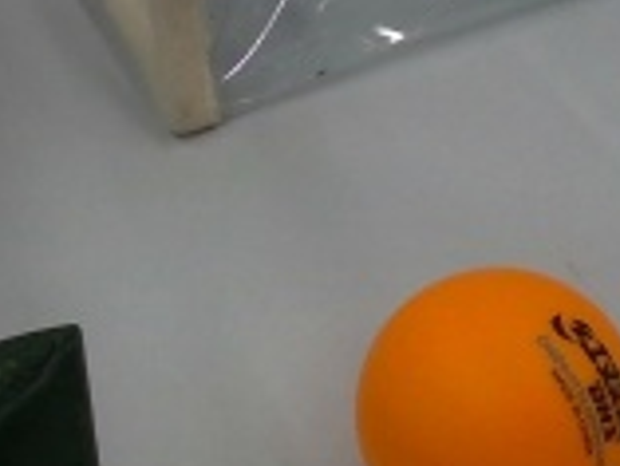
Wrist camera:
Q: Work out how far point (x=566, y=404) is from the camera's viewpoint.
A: It's roughly 10 cm from the lens.
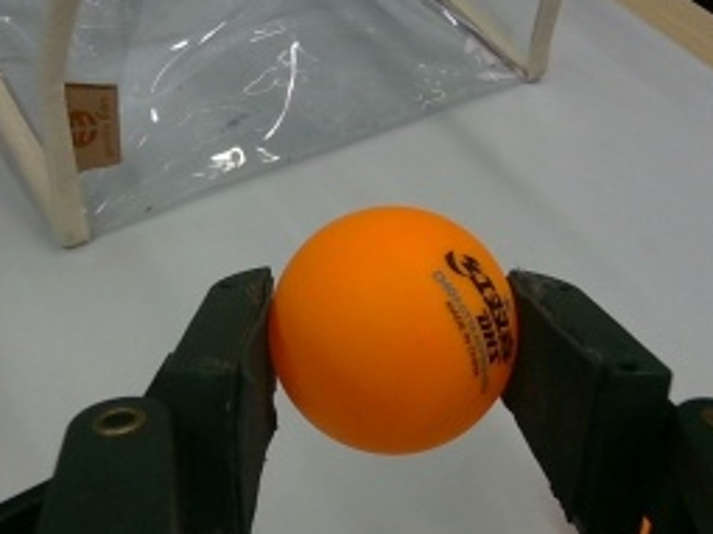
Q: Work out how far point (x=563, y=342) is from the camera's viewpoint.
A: It's roughly 7 cm from the lens.
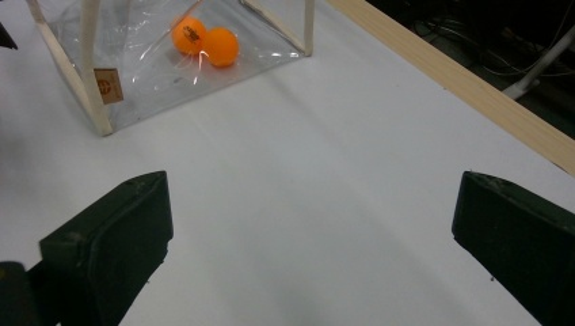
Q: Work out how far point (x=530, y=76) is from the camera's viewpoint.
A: It's roughly 131 cm from the lens.
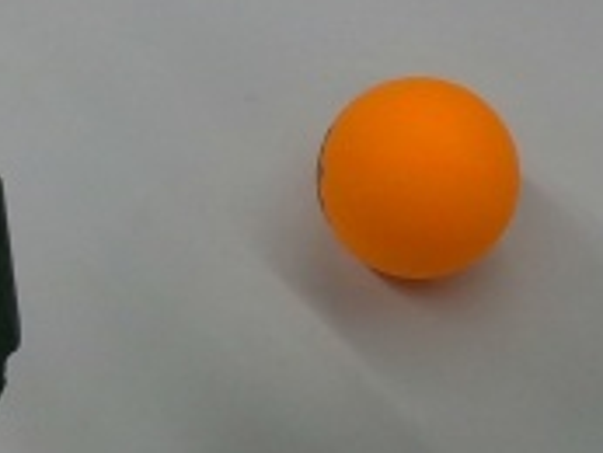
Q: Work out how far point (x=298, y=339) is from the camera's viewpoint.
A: It's roughly 16 cm from the lens.
